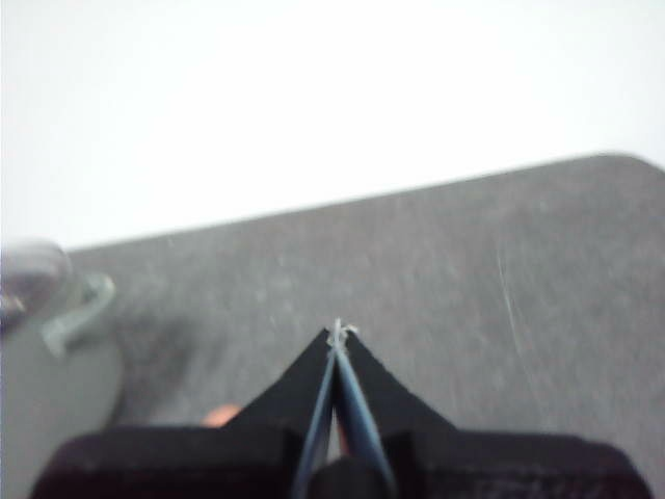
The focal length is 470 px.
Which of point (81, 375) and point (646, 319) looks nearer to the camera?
point (81, 375)

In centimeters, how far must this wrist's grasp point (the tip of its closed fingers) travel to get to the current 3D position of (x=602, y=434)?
26.3

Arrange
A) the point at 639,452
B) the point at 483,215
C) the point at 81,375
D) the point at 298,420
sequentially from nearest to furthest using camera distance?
the point at 298,420 → the point at 639,452 → the point at 81,375 → the point at 483,215

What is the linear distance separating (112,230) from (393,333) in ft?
1.92

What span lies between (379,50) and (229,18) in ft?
0.69

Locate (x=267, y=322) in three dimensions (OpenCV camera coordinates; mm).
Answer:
(-78, 80, 499)

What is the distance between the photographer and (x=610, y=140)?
727 millimetres

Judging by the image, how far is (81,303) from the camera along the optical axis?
0.36 m

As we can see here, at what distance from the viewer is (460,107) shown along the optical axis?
0.70m

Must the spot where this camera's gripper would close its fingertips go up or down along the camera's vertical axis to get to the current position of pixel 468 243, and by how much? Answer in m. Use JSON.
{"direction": "up", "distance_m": 0.035}

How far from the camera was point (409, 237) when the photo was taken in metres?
0.61

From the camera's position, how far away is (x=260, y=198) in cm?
77.6

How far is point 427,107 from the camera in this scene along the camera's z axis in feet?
2.31

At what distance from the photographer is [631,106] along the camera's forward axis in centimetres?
70.1

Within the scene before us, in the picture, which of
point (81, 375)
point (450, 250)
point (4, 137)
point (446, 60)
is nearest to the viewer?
point (81, 375)

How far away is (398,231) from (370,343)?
9.33 inches

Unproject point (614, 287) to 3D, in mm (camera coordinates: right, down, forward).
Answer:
(254, 36, 437)

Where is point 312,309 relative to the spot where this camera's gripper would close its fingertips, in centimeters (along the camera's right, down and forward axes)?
(-3.2, 3.6, 38.2)

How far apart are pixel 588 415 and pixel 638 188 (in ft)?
1.36

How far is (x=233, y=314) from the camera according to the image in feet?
1.73

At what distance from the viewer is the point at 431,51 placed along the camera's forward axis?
2.184 ft

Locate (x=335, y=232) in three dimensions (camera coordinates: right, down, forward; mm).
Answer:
(-8, -23, 678)

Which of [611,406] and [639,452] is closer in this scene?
[639,452]

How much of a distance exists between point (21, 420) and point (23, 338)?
5.3cm

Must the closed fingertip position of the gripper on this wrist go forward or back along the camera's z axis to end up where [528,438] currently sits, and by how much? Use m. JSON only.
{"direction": "back", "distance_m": 0.065}

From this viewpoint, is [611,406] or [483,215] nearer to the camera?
[611,406]

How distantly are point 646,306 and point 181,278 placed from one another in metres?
0.53
